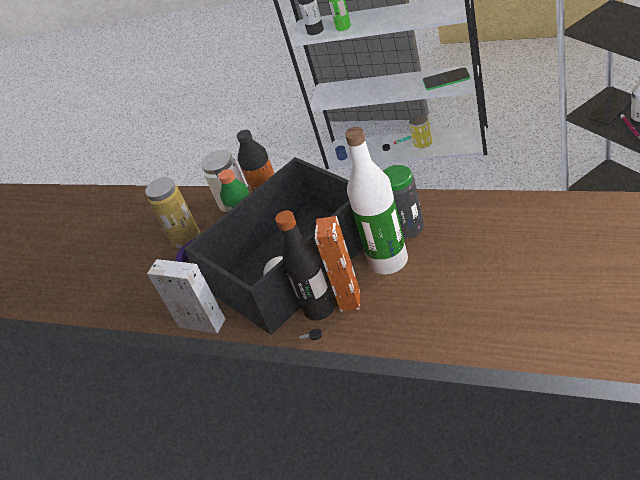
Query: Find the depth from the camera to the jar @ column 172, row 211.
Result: Approx. 1.50 meters.
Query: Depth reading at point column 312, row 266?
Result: Approx. 1.25 meters.
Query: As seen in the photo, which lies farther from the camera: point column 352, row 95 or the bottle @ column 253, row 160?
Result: Point column 352, row 95.
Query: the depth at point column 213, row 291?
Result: Approx. 1.43 meters.
